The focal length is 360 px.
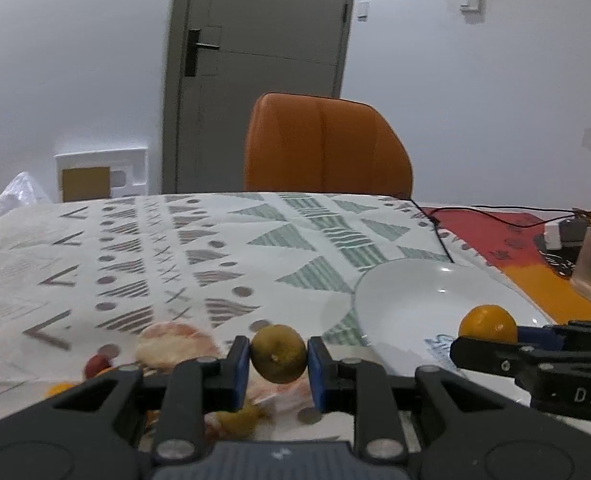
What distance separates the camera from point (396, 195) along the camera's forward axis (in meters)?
0.918

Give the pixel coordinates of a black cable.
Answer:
(435,226)

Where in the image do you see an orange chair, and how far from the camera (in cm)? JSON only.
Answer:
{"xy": [325, 149], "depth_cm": 88.1}

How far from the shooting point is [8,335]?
0.689 ft

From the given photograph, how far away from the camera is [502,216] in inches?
28.08

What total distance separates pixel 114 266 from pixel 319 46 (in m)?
1.675

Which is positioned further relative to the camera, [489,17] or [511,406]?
[489,17]

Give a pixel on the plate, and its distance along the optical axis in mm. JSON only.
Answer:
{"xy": [409, 305], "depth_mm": 325}

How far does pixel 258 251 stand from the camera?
394 millimetres

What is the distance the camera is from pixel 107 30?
1228 millimetres

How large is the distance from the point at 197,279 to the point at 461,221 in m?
0.516

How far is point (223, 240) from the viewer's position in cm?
40.8

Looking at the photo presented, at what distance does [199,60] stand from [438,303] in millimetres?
1552

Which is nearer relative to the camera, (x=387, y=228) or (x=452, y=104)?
(x=387, y=228)

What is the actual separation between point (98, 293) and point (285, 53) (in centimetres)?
162.8

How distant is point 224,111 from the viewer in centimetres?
161.2

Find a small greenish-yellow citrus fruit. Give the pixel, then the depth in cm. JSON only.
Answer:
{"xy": [278, 354], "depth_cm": 13.5}

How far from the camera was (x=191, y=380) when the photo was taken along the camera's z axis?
3.38 inches

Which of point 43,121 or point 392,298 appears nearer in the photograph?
point 392,298

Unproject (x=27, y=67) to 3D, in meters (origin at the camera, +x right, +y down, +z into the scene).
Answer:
(-1.199, -0.814, 1.135)

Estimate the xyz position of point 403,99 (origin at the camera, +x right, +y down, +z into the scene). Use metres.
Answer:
(0.444, -0.578, 1.341)
